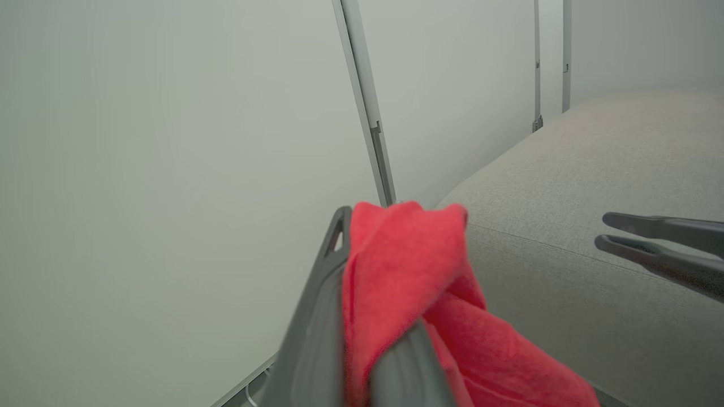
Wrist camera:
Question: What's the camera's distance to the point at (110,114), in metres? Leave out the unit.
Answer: 0.412

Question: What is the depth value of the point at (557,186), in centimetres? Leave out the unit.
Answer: 48.9

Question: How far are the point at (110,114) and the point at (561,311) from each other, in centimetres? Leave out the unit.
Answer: 74.4

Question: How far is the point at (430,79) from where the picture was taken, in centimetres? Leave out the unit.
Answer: 86.6

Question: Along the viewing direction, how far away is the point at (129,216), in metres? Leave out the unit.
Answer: 0.446

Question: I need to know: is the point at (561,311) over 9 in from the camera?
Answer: Yes

